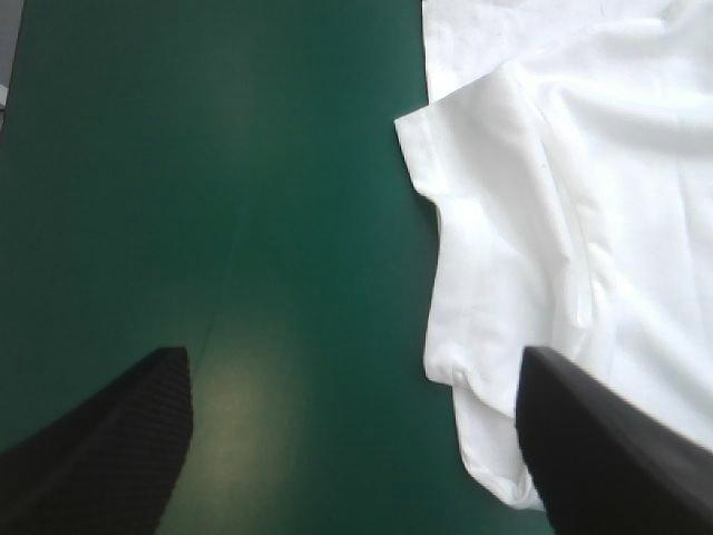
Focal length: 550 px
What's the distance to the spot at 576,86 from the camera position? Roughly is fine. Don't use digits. thirty-five centimetres
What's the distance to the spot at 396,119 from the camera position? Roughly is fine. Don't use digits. thirty-six centimetres
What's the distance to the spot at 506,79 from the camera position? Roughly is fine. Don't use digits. thirty-five centimetres
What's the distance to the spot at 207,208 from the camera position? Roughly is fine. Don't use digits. thirty-six centimetres
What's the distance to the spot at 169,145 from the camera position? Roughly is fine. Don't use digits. thirty-eight centimetres
